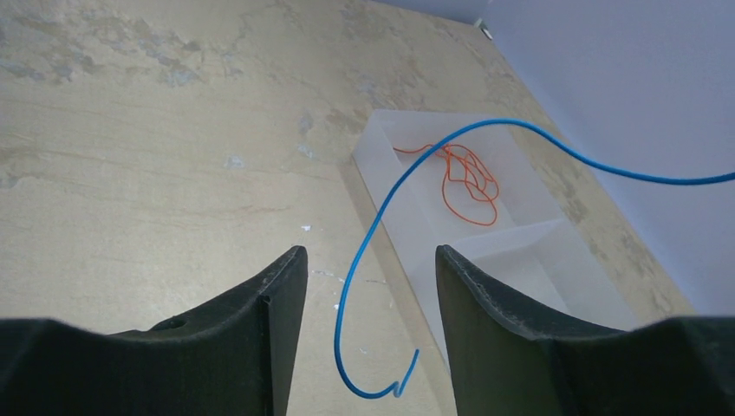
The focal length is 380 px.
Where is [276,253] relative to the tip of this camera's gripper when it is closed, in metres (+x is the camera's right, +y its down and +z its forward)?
(-0.074, 0.015, 0.141)

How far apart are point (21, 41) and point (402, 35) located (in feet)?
1.484

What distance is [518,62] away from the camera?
2.345ft

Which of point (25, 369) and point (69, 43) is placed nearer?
point (25, 369)

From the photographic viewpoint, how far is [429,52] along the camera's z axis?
0.587 metres

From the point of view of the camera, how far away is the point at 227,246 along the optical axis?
0.278 meters

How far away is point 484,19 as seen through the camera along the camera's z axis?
78.2cm

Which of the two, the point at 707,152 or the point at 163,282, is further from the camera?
the point at 707,152

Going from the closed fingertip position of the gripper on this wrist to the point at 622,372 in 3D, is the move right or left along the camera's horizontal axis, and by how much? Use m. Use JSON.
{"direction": "right", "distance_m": 0.030}

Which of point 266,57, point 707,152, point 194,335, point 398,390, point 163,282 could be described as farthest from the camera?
point 707,152

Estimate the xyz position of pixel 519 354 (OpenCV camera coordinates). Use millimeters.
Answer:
(25, 24, 64)

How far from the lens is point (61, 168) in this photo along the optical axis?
26.2 cm

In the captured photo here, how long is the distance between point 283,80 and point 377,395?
12.85 inches

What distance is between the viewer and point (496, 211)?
0.418 m

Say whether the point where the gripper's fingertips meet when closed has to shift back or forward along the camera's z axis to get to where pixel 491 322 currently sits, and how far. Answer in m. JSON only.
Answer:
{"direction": "back", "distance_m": 0.071}

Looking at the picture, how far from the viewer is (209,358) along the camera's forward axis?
61mm

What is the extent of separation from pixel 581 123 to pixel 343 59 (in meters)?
0.414

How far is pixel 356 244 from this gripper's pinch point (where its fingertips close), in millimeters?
177

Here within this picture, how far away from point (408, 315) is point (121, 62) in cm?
33.8

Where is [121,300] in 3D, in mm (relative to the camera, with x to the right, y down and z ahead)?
(-157, 53, 231)

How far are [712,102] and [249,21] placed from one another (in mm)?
590

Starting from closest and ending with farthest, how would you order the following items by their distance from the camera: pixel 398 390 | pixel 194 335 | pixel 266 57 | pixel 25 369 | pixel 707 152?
pixel 25 369
pixel 194 335
pixel 398 390
pixel 266 57
pixel 707 152

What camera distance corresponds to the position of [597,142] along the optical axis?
60.3cm

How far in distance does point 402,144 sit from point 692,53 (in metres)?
0.420

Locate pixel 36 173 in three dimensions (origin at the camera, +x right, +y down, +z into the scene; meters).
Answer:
(-0.230, -0.028, 0.253)

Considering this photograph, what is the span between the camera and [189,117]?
13.05 inches

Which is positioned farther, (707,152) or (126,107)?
(707,152)
